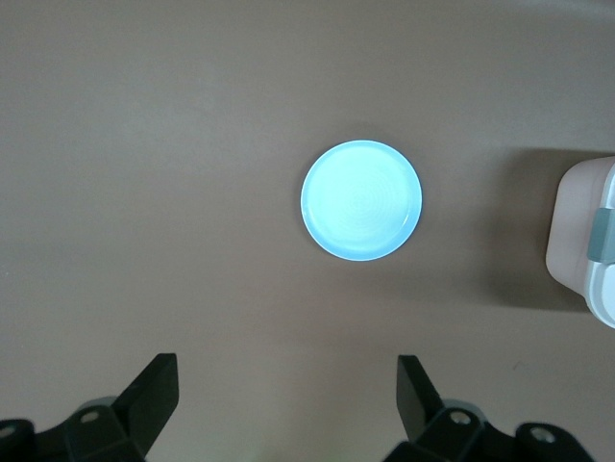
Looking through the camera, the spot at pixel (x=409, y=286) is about 61 cm away.
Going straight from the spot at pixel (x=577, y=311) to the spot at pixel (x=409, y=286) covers 28 cm.
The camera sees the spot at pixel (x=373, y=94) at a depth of 57 cm.
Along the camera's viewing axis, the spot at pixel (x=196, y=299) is 63 cm out.
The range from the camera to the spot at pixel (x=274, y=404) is 66 cm.
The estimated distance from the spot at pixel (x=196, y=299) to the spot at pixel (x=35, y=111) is 39 cm.
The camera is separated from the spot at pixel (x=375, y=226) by 59 cm.
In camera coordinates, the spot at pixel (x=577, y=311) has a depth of 61 cm.
